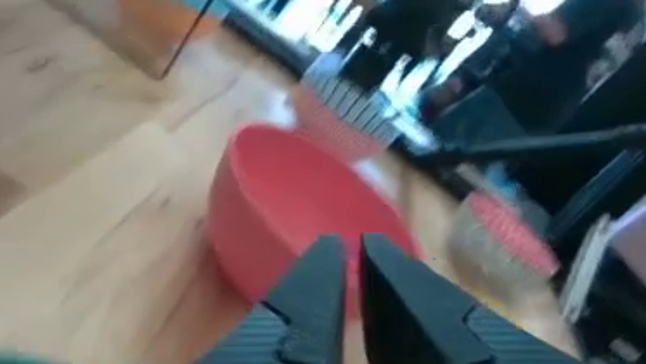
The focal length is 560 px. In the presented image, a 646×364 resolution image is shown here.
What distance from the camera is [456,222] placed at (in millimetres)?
629

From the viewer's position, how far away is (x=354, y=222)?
0.42 meters

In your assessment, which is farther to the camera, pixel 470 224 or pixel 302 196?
pixel 470 224

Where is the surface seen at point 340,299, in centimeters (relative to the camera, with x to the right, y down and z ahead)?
(0.2, 1.6, 7.7)

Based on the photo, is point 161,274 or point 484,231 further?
point 484,231

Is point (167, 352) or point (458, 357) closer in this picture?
point (458, 357)

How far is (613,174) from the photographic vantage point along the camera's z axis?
768mm

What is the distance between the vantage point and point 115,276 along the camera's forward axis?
298 mm

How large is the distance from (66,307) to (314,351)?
239 mm

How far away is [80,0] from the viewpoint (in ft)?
1.73

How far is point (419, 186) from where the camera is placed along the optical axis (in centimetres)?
74.4

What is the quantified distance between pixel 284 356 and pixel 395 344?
0.077 feet

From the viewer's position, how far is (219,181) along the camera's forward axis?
0.33 metres

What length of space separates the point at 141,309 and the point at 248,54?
48.6 centimetres

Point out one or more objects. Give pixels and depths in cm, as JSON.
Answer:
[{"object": "red bowl", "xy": [295, 200], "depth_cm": 42.2}]

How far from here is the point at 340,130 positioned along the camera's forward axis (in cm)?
56.9

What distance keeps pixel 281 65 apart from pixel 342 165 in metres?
0.38

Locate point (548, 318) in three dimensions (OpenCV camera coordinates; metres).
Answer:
(0.264, 0.159, 0.673)
